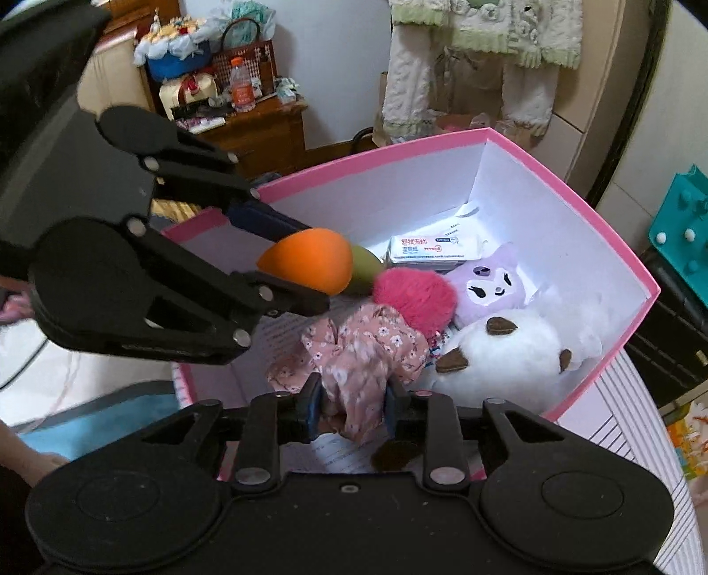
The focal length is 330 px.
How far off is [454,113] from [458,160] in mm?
1115

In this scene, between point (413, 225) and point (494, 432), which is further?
point (413, 225)

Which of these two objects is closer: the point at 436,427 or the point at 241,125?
the point at 436,427

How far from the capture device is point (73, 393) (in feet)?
1.514

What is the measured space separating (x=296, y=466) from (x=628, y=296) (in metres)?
0.273

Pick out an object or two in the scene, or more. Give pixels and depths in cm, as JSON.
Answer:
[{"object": "pink floral cloth", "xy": [363, 350], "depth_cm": 13.3}, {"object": "white plush", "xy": [500, 354], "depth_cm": 16.3}, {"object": "green sponge", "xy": [365, 270], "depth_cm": 25.8}, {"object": "cluttered wooden cabinet", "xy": [257, 124], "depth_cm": 83.5}, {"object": "wipes pack", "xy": [434, 248], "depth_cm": 25.8}, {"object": "purple plush", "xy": [491, 283], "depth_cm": 24.3}]

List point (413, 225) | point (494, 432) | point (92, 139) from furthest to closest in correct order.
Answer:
point (413, 225)
point (92, 139)
point (494, 432)

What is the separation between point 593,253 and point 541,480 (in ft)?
0.763

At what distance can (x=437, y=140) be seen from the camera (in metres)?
0.236

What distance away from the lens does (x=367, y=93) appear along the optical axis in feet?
4.034

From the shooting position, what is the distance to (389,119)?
79.5 centimetres

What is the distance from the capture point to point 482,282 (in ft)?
0.802

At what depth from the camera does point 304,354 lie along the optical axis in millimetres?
149

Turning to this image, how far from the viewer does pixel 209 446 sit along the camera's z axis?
73 mm

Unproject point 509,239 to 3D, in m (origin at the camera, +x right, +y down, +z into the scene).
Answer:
(0.158, -0.067, 0.293)

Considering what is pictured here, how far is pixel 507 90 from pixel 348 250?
104.5cm

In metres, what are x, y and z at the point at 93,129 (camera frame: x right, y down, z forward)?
(-0.112, -0.078, 0.097)

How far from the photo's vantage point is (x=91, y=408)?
44.9cm
